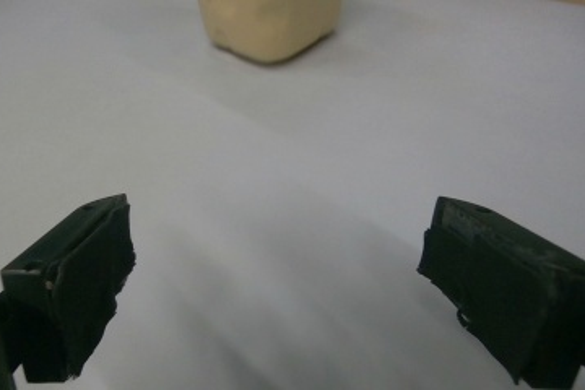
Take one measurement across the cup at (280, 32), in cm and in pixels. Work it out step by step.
Real size ≈ 9.1 cm
Opposite edges: (207, 32), (330, 32)
Apparent size = 330 − 207 = 123 px
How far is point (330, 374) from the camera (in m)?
0.118
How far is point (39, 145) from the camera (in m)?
0.218
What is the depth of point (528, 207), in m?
0.150
